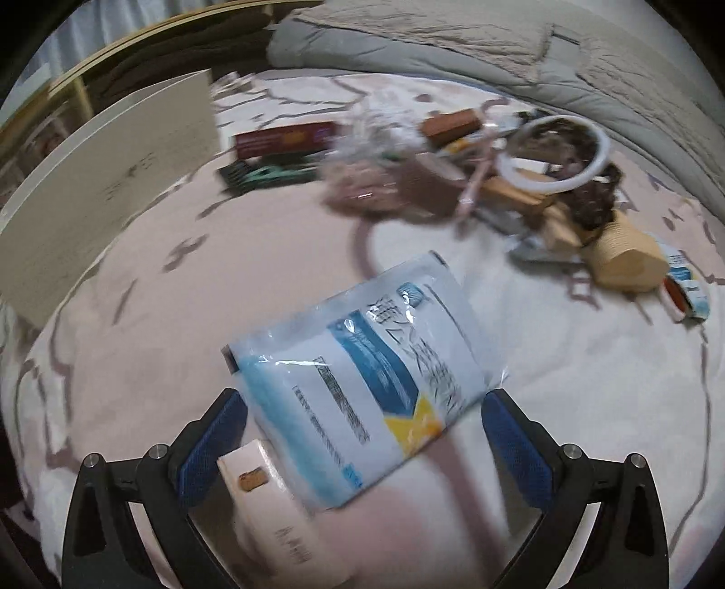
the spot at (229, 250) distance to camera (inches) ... 6.2
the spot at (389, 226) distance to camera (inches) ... 6.3
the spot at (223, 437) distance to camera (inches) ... 3.3
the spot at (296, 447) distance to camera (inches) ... 3.3
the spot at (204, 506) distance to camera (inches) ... 3.2
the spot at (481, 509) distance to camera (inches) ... 3.1
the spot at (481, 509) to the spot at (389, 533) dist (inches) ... 1.4
